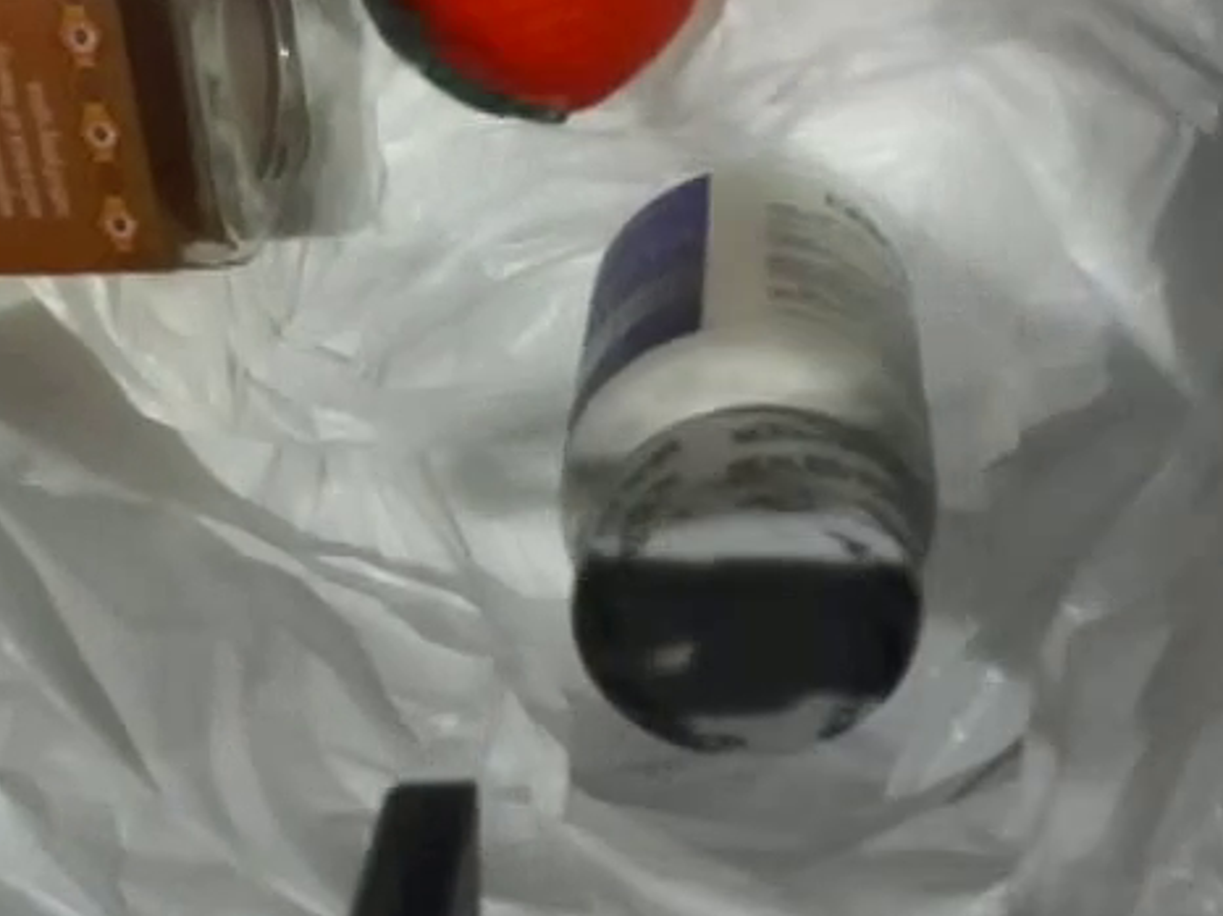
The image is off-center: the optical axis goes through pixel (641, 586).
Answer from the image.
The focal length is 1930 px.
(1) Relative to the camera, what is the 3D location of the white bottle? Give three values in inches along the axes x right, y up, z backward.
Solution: 0.5, 0.7, -8.2
